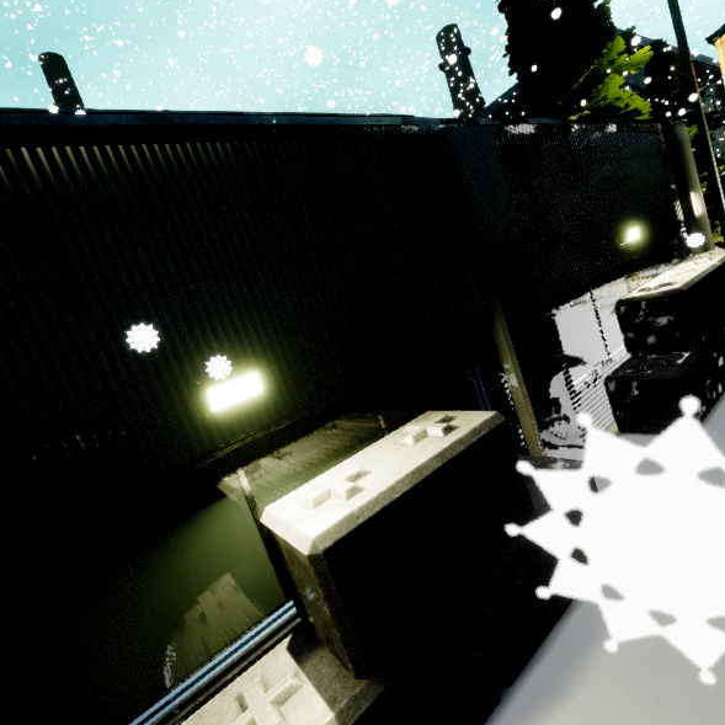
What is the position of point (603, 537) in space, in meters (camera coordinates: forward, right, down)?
(0.27, 0.17, 0.12)

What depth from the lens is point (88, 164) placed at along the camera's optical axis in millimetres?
2919

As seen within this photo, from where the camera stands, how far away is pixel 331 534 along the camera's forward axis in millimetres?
2393

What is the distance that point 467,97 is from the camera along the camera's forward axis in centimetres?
4006

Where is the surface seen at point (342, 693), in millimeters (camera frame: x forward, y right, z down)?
(2444, -120, 2046)

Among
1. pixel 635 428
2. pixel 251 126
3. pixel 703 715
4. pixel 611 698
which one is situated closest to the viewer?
pixel 703 715

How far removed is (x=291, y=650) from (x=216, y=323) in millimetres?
2573

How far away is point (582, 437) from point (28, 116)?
7.11 meters

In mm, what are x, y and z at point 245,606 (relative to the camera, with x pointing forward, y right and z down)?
(3328, -974, 2038)

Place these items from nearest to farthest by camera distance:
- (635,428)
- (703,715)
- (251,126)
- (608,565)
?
(608,565) → (703,715) → (251,126) → (635,428)

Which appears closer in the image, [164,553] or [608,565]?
[608,565]

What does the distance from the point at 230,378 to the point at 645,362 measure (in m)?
6.11

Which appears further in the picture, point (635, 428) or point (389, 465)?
point (635, 428)

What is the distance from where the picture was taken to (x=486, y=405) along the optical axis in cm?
502

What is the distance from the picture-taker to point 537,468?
4.14m

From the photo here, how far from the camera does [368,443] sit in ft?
13.5

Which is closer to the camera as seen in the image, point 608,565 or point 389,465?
point 608,565

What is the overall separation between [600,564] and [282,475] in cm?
356

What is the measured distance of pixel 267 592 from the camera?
135 inches

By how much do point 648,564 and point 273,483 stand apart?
356 centimetres

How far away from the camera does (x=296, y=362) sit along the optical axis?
3633 millimetres

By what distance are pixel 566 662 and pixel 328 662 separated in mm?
1911

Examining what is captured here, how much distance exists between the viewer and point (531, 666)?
10.4 ft
